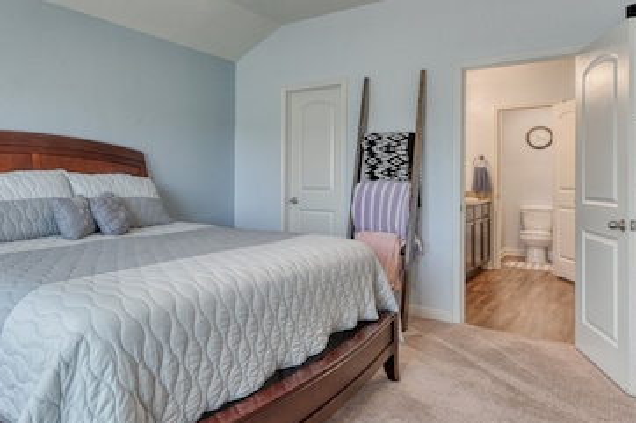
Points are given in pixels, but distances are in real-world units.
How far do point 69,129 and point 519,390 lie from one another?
10.6ft

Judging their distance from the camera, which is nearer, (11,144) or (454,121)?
(11,144)

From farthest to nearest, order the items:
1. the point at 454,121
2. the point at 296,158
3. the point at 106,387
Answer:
the point at 296,158
the point at 454,121
the point at 106,387

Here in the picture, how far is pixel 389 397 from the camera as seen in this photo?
2.63 meters

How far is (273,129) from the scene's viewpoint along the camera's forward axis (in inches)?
186

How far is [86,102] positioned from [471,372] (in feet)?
10.2

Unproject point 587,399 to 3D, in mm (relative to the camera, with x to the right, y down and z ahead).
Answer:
(1294, 914, 2827)

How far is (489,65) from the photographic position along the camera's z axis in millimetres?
3758

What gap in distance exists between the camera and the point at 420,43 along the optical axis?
13.0ft

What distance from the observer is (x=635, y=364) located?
289 cm

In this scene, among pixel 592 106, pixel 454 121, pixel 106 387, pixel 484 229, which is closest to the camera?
pixel 106 387

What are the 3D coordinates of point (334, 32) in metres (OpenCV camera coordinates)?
(0.13, -1.62, 4.31)

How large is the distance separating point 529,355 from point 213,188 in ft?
9.34

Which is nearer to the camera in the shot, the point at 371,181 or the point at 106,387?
the point at 106,387

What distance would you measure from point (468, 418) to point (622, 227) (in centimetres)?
130

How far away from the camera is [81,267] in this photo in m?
1.73

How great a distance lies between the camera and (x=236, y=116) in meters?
4.92

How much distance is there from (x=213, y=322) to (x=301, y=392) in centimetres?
53

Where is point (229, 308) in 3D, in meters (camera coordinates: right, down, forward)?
(-0.31, 0.32, 1.65)

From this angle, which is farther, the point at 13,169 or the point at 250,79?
the point at 250,79

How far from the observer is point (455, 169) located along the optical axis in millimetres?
3919

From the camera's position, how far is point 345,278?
2399 millimetres

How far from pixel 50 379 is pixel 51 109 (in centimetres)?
255
